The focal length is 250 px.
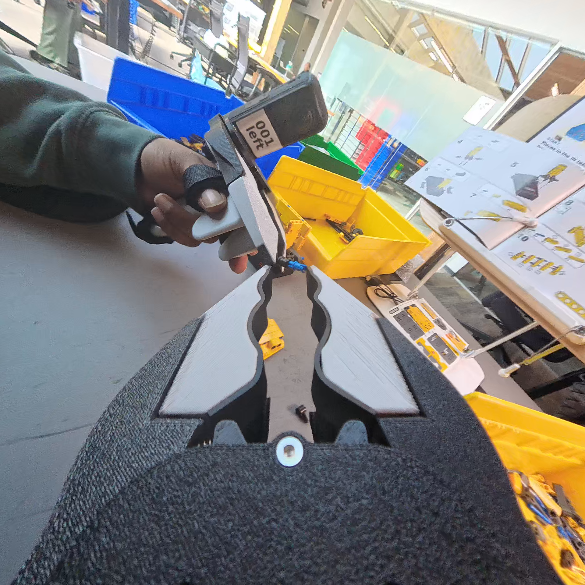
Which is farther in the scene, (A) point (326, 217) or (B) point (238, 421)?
(A) point (326, 217)

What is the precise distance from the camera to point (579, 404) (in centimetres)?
154.8

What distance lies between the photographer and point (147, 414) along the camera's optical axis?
0.062m

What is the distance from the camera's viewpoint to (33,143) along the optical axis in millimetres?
195

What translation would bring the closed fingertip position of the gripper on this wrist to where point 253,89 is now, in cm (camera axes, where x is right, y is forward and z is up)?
(-45.9, 277.1, 240.8)

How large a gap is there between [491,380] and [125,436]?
22.77 inches

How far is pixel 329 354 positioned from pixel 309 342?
0.723ft

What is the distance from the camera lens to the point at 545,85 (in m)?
3.214

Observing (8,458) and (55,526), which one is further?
(8,458)

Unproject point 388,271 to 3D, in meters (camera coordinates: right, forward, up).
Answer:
(0.213, 0.545, 0.046)

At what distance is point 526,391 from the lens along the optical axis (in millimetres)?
1611

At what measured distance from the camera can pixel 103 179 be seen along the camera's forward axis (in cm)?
21.0

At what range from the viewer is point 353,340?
8.5 cm

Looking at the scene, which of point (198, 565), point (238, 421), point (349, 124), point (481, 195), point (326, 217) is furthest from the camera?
point (349, 124)

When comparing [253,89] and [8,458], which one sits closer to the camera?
[8,458]

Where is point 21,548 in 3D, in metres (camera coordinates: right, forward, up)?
(-0.126, 0.114, -0.119)

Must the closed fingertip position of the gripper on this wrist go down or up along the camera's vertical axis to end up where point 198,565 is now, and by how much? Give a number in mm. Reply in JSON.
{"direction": "down", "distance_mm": 57}

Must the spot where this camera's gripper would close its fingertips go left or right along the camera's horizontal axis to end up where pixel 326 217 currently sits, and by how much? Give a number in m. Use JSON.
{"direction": "right", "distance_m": 0.078}

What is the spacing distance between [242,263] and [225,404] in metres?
0.168

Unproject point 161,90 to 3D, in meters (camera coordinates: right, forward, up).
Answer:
(-0.224, 0.420, 0.345)

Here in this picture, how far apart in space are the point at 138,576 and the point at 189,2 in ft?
17.410

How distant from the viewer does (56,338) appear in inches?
6.93

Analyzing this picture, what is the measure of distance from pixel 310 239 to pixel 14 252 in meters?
0.309

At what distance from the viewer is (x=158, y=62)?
3.184 m

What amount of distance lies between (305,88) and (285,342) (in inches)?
9.35

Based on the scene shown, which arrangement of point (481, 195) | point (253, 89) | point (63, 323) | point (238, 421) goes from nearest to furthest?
point (238, 421) < point (63, 323) < point (481, 195) < point (253, 89)

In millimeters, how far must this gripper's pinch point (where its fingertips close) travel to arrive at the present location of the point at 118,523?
127
